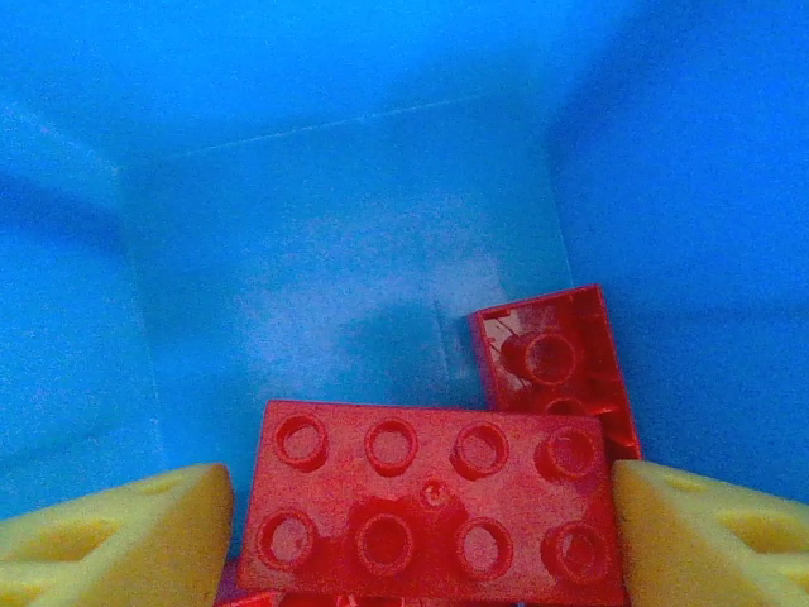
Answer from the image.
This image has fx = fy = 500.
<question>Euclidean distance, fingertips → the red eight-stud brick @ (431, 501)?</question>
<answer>0.008 meters</answer>
